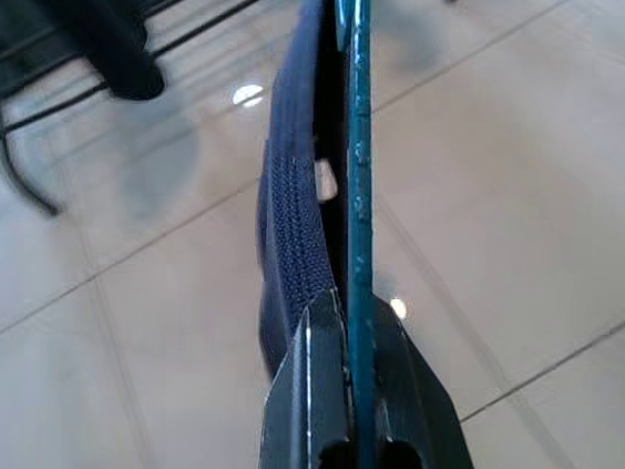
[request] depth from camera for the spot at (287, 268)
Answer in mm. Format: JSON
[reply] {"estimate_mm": 108}
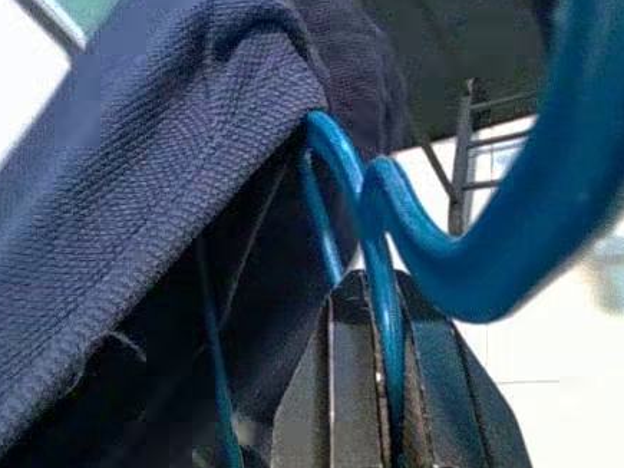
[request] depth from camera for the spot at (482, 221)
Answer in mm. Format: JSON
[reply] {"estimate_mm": 62}
